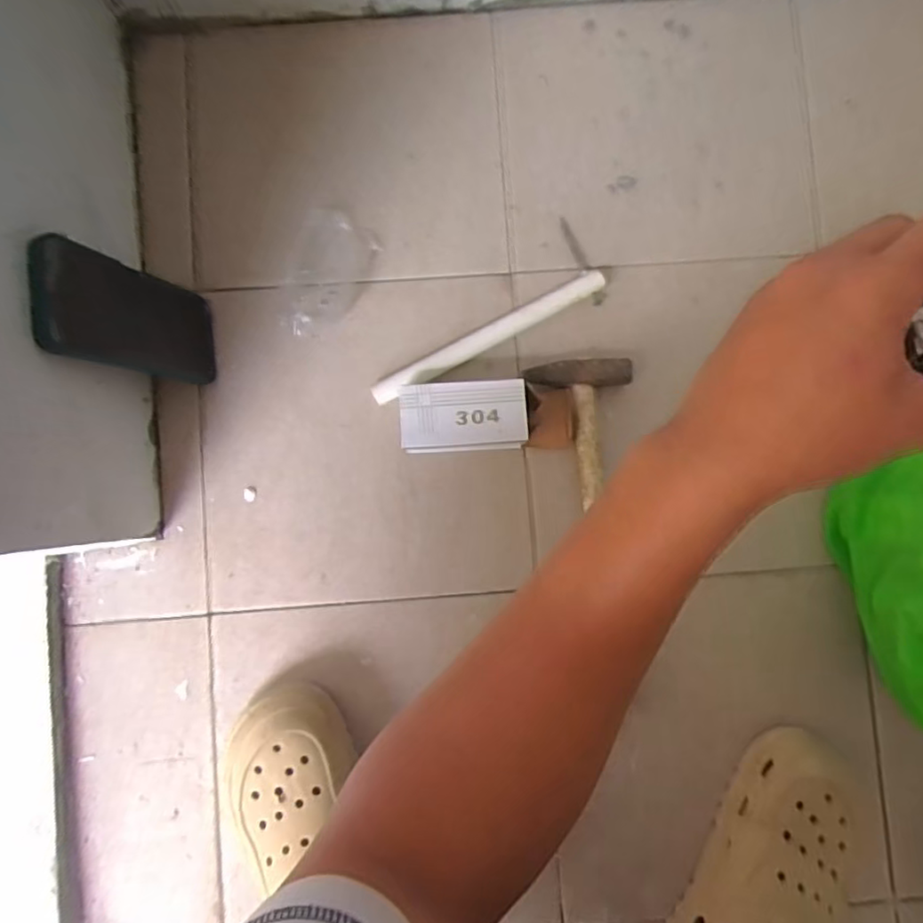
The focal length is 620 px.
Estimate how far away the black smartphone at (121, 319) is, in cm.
48.8
